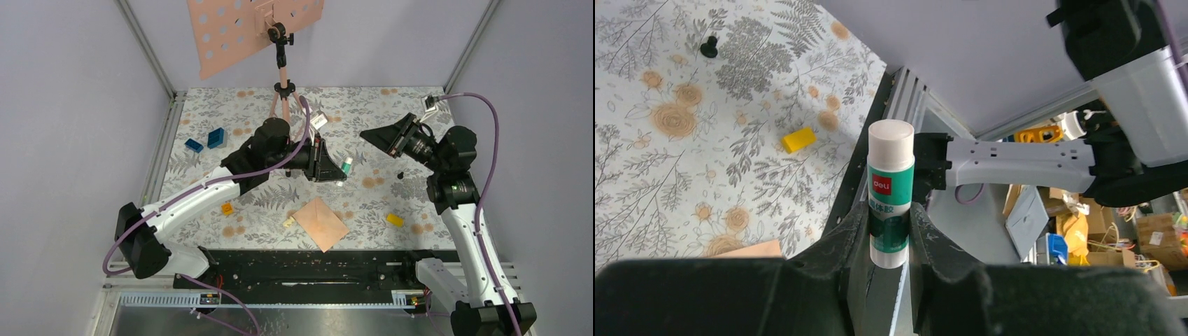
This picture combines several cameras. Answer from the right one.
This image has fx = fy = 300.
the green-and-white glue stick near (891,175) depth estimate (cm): 11.8
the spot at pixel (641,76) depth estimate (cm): 35.6
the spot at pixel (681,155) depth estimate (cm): 35.6
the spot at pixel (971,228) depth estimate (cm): 68.6
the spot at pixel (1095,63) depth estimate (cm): 23.9
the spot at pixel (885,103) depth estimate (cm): 64.8
